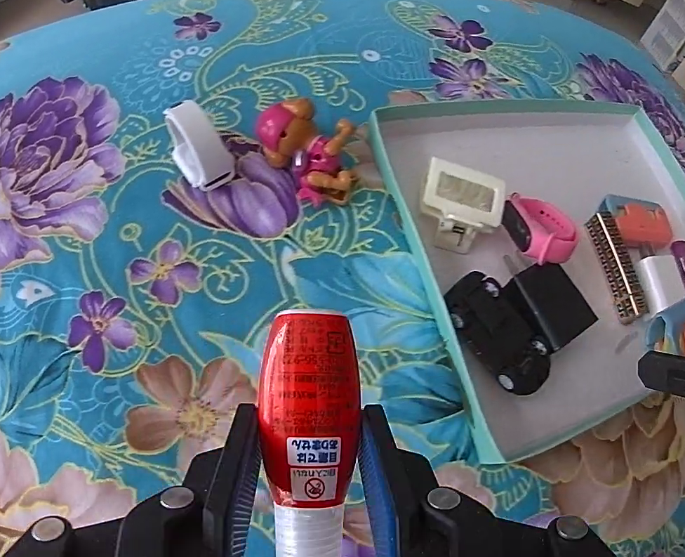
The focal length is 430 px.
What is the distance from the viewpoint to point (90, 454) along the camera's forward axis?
19.2 cm

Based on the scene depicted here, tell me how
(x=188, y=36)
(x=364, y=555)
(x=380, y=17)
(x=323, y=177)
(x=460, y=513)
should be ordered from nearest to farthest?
(x=460, y=513)
(x=364, y=555)
(x=323, y=177)
(x=188, y=36)
(x=380, y=17)

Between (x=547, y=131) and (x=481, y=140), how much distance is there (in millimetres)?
74

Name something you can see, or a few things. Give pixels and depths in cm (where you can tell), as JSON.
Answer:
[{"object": "flowered table", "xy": [15, 300], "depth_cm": 22.1}, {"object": "white band", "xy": [196, 145]}, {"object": "small red bottle", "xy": [309, 406], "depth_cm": 10.9}, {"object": "shallow teal-rimmed tray", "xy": [479, 411], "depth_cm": 20.3}]

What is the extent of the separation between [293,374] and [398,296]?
0.499ft

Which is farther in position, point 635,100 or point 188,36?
point 635,100

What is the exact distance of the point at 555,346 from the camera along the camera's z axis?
220 mm

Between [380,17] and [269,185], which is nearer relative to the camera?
[269,185]

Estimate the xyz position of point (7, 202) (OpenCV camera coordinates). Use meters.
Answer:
(-0.247, -0.061, 0.246)

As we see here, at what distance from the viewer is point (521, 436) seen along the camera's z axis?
22.7cm

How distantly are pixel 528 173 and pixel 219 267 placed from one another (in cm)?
23.8

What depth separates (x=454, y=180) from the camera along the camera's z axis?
25.8cm

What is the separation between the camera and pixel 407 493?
84mm

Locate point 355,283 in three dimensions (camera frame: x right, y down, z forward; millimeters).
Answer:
(8, 3, 256)

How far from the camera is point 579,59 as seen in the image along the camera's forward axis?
0.384m

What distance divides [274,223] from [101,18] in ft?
1.045

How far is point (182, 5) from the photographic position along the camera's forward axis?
0.339 metres

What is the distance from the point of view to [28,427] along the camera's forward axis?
7.56 inches
